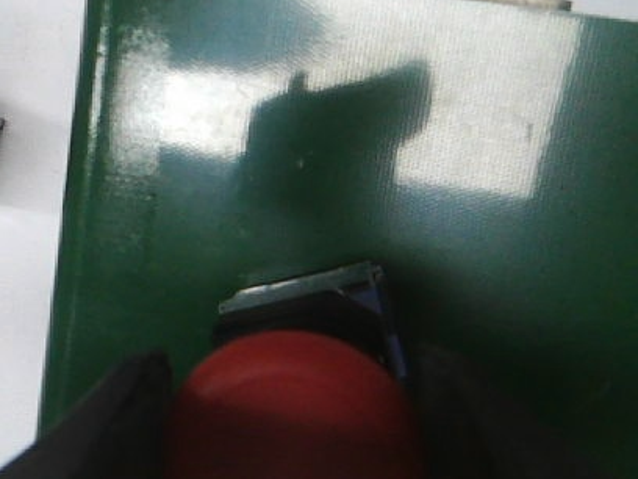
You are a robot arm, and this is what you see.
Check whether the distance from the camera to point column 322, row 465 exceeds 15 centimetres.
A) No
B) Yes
A

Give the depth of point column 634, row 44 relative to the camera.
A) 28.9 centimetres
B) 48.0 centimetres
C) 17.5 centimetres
C

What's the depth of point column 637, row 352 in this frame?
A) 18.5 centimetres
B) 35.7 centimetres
A

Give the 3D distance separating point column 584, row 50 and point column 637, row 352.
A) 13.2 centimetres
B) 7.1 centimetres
B

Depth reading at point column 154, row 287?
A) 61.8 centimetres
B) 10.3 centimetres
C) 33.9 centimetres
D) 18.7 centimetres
D

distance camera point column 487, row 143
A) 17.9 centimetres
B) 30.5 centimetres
A

